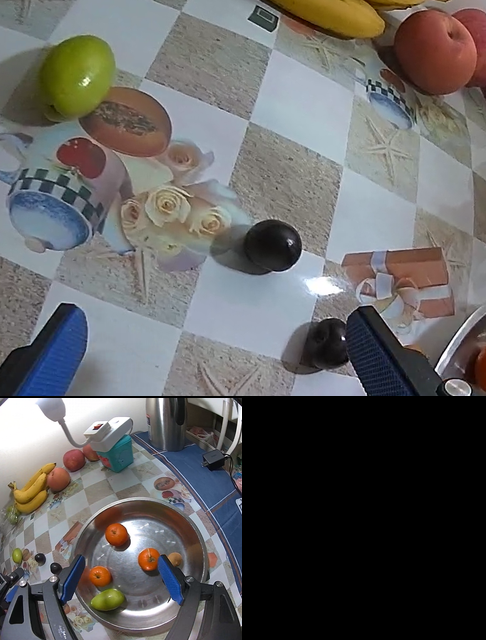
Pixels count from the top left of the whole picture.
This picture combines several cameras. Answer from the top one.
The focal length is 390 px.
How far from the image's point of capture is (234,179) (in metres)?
0.212

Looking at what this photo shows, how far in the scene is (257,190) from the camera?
0.706ft

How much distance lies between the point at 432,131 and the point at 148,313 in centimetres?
25.8

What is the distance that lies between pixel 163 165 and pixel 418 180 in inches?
7.24

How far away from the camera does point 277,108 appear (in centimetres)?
23.6

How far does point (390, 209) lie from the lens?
24.6cm

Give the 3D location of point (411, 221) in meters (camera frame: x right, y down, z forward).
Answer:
(0.118, 0.016, 0.250)

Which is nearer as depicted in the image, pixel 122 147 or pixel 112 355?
pixel 112 355

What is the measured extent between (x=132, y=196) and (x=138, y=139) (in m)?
0.032

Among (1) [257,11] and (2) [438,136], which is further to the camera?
(2) [438,136]

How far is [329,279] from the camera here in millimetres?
214

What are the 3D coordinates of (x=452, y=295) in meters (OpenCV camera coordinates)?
(0.154, 0.069, 0.245)

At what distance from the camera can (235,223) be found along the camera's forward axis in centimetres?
20.4

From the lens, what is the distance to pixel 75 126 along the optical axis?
7.47 inches

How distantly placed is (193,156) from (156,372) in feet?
0.376

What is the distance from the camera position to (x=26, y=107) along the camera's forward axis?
7.19 inches

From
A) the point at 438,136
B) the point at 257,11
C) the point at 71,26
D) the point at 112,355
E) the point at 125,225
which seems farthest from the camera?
the point at 438,136

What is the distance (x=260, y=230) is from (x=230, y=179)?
39mm

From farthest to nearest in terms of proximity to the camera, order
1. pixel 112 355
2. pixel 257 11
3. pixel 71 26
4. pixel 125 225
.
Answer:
pixel 257 11
pixel 71 26
pixel 125 225
pixel 112 355

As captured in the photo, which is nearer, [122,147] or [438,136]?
[122,147]

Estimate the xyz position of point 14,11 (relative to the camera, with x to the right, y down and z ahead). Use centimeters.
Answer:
(-14.4, -12.1, 19.4)

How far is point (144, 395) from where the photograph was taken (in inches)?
6.31
